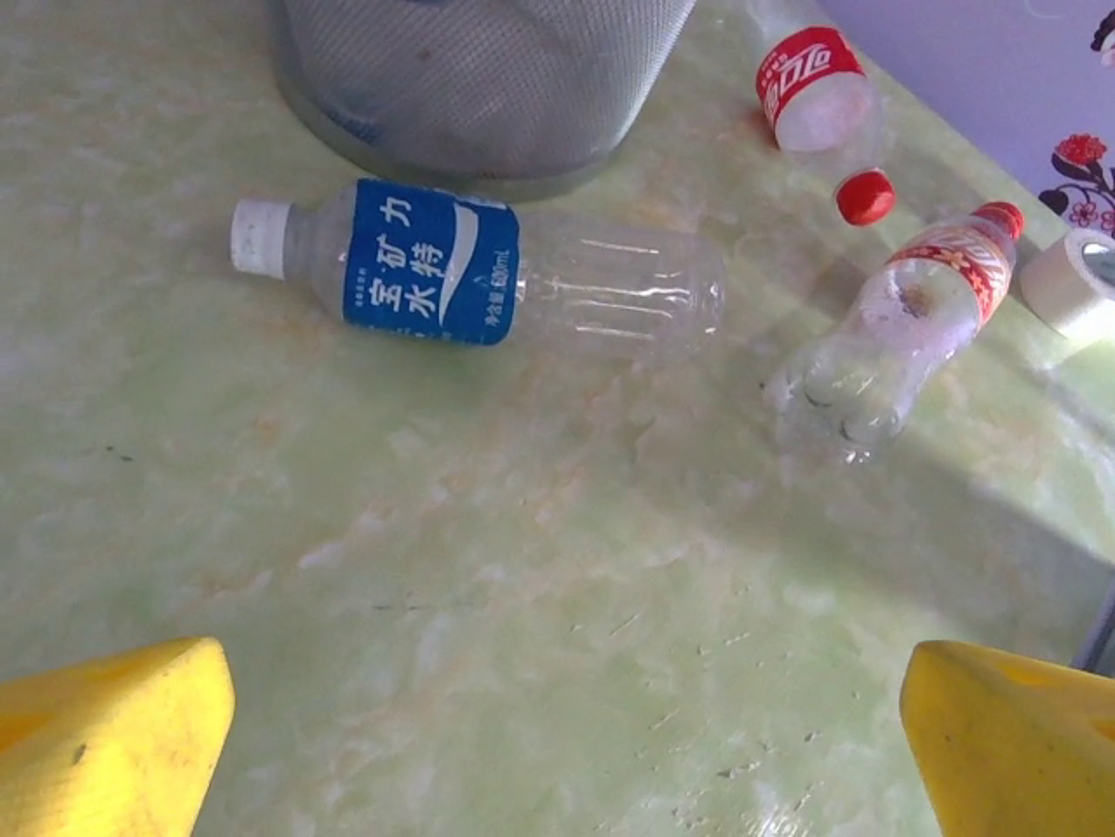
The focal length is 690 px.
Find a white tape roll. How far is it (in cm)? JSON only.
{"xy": [1067, 283], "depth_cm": 43.0}
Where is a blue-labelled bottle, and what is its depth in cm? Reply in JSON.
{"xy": [405, 260], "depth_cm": 26.8}
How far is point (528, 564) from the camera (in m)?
0.280
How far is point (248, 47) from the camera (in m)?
0.377
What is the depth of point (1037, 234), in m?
0.499
